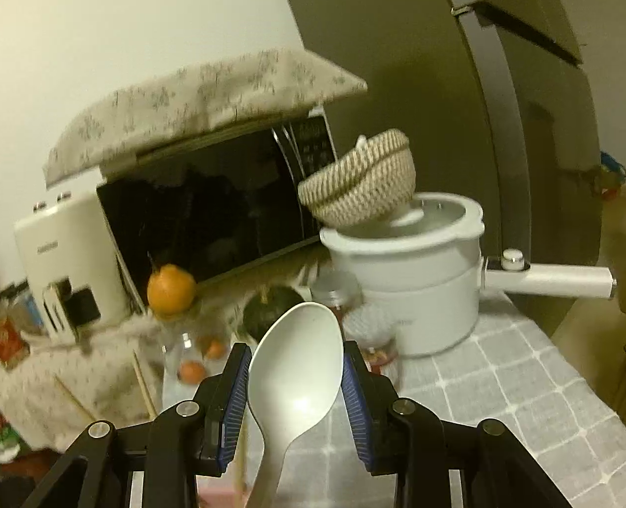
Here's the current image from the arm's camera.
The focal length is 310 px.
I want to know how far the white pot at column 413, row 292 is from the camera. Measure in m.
0.34 m.
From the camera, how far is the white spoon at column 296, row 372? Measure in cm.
12 cm.
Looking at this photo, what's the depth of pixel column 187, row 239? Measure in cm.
50 cm.
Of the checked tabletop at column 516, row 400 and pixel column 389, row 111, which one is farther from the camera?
Pixel column 389, row 111.
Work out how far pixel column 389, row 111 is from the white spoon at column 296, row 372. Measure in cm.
67 cm.
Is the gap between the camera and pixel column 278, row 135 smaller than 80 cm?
Yes.
